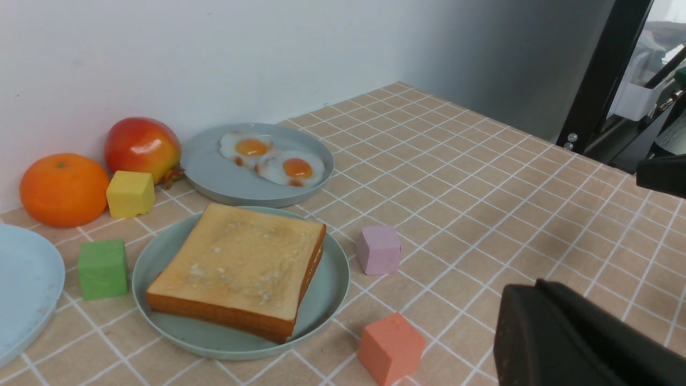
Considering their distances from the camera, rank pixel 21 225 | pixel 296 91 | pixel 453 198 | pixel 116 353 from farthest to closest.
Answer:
pixel 296 91
pixel 453 198
pixel 21 225
pixel 116 353

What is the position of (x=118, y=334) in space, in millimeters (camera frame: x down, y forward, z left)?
(107, 383, 180)

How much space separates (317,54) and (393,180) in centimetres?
24.3

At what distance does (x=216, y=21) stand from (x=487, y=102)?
94.3 cm

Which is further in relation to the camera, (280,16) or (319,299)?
(280,16)

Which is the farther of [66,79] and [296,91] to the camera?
[296,91]

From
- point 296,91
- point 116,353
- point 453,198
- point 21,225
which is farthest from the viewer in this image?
point 296,91

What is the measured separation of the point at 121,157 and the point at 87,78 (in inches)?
3.37

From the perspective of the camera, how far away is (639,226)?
61.5 centimetres

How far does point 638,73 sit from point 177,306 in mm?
813

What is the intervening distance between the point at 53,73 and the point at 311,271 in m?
0.313

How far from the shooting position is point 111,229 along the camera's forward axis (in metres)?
0.486

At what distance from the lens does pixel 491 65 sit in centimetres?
124.4

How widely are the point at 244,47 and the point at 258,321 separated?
390mm

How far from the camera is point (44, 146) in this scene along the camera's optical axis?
19.38 inches

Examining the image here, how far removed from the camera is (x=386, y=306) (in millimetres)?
445

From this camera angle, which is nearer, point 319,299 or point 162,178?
point 319,299

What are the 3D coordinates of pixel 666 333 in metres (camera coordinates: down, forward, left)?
(0.128, 0.462, -0.305)

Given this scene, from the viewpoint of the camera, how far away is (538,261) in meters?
0.530

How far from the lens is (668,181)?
436 mm

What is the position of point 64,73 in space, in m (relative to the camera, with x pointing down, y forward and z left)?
(-0.123, 0.475, 0.276)

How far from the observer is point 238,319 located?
0.375 metres

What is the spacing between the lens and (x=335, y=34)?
2.442ft
